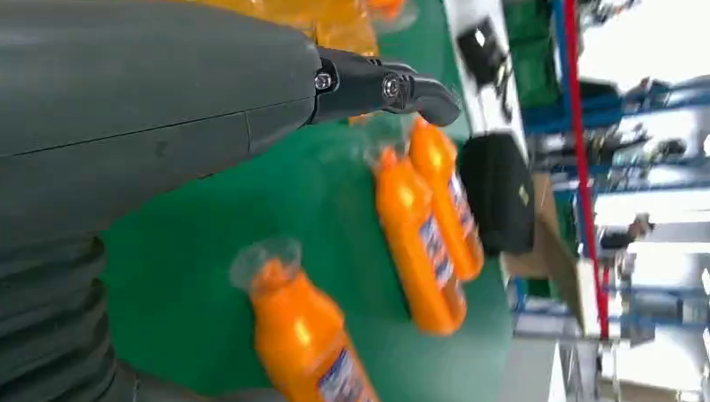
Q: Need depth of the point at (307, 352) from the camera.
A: The point at (307, 352) has a depth from the camera of 30.9 centimeters.
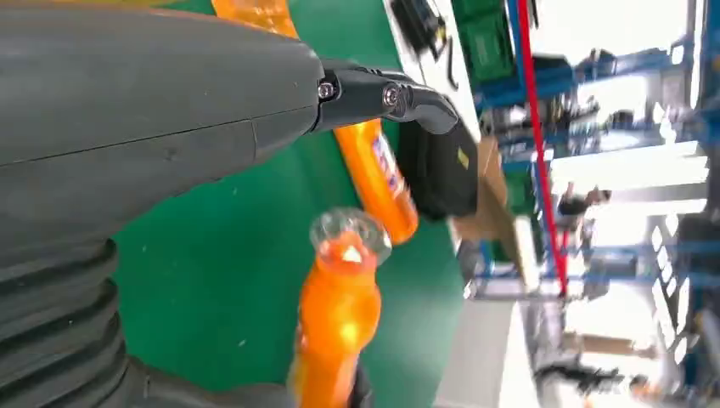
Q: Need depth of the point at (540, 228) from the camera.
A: The point at (540, 228) has a depth from the camera of 291.7 centimeters.
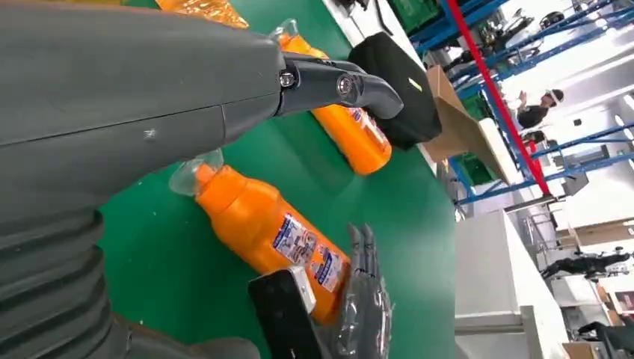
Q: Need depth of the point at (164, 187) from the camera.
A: The point at (164, 187) has a depth from the camera of 32.3 centimeters.
